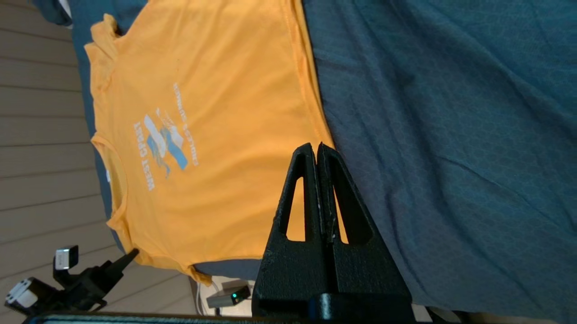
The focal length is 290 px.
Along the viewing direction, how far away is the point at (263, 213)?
0.354 meters.
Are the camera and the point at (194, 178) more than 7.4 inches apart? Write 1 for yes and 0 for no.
1
